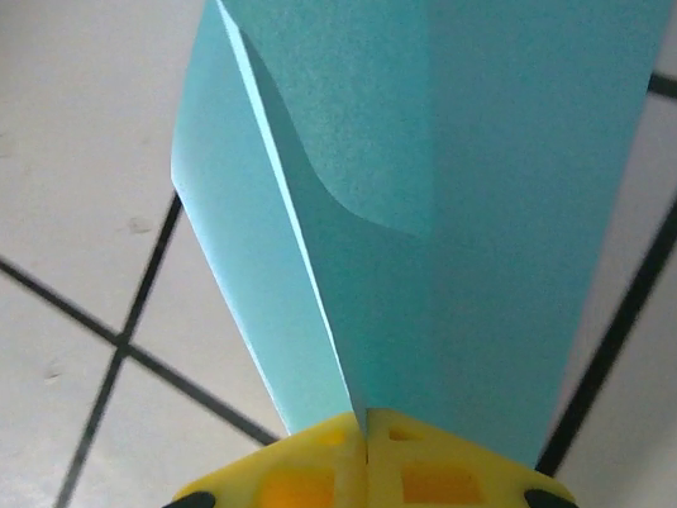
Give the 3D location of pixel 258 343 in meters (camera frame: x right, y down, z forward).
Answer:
(-0.018, 0.021, 0.116)

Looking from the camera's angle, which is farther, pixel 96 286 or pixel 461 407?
pixel 96 286

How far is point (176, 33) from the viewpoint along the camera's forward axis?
0.125 metres

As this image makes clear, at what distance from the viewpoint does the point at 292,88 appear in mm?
109

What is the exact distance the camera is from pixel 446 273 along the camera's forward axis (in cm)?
9.9

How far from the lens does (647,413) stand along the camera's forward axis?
8.9 centimetres

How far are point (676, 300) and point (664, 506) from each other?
0.122 feet

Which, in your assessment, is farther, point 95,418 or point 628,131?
point 95,418

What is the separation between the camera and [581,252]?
92 millimetres

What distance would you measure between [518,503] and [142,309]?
0.100 metres

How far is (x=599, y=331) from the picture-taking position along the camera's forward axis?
0.091 meters

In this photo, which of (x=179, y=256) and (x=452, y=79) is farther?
(x=179, y=256)

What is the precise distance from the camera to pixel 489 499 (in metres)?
0.061

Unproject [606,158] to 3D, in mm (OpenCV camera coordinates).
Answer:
(50, -18, 91)

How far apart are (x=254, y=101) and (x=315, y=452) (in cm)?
7.6

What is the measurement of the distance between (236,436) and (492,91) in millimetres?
95

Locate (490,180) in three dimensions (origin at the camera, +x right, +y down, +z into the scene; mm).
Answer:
(30, -14, 96)

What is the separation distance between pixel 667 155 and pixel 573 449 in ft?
0.187

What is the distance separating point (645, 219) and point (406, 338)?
0.050 m

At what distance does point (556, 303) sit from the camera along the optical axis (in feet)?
0.307

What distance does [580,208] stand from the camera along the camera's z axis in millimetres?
92
